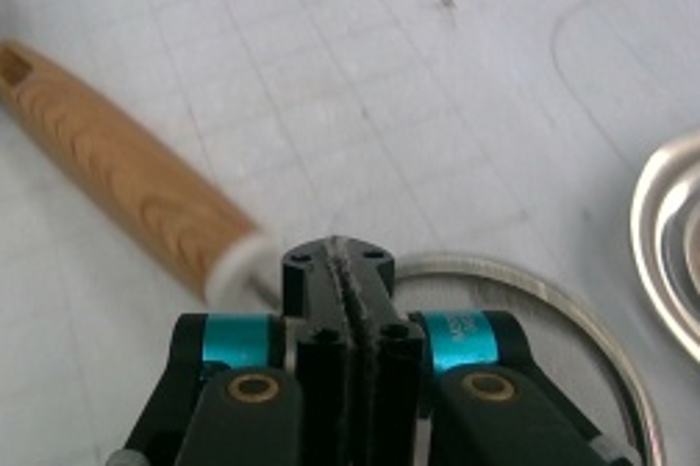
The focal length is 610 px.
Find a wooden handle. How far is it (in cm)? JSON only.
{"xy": [181, 220], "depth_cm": 14.3}
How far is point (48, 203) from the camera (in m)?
0.170
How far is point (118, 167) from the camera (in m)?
0.152
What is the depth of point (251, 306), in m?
0.135
